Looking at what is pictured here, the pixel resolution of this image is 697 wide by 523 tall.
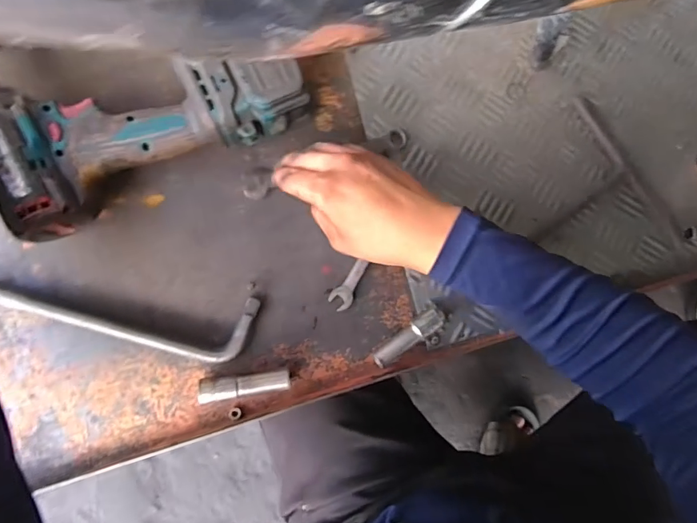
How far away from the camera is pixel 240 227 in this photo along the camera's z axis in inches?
16.37

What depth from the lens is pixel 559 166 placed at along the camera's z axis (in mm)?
452

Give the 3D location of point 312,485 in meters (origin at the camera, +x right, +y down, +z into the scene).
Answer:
(-0.042, 0.262, 0.529)

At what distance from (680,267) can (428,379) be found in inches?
19.12

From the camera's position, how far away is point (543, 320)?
0.313 m

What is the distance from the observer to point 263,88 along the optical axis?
13.88 inches

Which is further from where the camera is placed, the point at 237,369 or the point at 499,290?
the point at 237,369

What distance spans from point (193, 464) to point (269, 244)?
0.554 m

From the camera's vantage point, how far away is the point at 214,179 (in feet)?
1.367

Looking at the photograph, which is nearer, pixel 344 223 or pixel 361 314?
pixel 344 223

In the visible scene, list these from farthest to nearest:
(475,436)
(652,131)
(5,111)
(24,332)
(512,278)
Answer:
1. (475,436)
2. (652,131)
3. (24,332)
4. (5,111)
5. (512,278)

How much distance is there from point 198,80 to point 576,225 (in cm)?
37.5

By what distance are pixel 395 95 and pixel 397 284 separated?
18.5cm

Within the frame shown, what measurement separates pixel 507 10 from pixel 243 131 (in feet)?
0.839

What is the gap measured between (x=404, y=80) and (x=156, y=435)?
1.307 ft

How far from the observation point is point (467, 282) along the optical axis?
318mm

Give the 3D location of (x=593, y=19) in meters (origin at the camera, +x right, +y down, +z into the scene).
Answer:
(0.257, -0.254, 0.460)

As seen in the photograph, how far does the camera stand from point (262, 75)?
1.154 feet

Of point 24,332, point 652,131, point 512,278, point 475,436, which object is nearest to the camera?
point 512,278

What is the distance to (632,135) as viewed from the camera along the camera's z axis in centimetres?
46.2

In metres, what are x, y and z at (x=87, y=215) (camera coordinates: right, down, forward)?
(-0.212, -0.037, 0.374)

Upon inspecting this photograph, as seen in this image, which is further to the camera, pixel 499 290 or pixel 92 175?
pixel 92 175

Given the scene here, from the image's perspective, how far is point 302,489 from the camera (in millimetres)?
533
